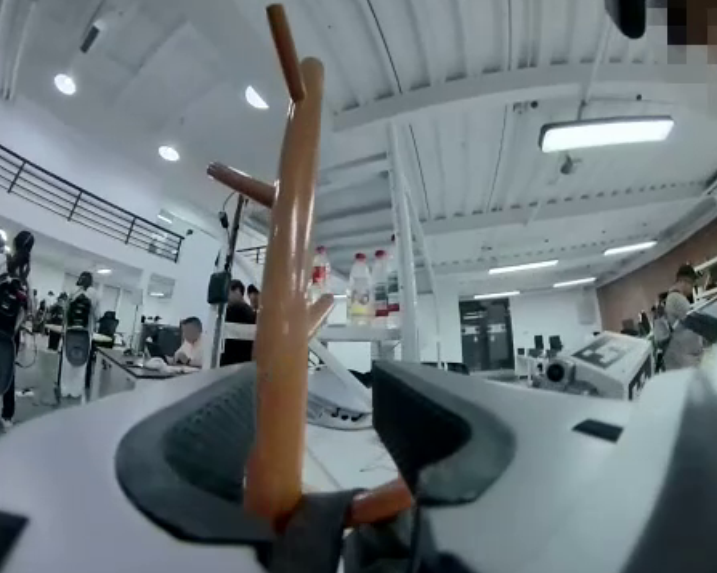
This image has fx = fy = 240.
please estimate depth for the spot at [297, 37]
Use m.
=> 0.868 m
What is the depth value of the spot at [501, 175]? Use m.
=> 2.192 m
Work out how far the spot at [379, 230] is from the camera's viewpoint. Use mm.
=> 981 mm
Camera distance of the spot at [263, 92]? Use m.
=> 0.980 m
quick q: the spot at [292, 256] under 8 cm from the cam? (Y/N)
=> N
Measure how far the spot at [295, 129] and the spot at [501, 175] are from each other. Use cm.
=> 272.4 cm
